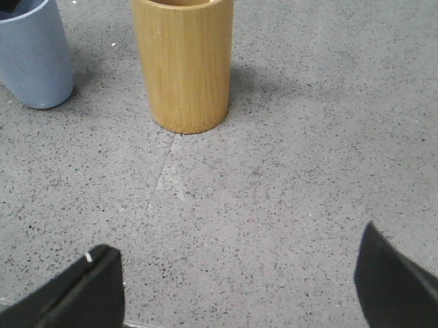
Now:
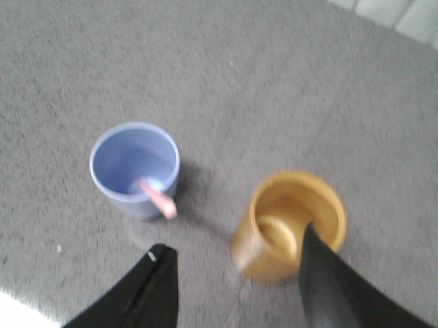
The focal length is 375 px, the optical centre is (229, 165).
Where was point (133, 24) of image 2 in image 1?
out of view
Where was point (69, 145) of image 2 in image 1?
out of view
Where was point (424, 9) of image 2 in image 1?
out of view
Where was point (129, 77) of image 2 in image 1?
hidden
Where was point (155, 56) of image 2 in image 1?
out of view
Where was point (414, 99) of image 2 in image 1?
out of view
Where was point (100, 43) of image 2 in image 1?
out of view
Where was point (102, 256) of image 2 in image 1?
[2, 147]
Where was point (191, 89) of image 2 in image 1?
[82, 5]
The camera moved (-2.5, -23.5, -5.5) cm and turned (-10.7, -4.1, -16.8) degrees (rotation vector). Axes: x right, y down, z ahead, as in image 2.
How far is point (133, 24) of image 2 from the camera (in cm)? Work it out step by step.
Same point in image 1: out of view, so can't triangulate
Estimated depth ≈ 54.4 cm
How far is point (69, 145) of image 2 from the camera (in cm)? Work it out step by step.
Same point in image 1: out of view, so can't triangulate
Estimated depth ≈ 45.4 cm
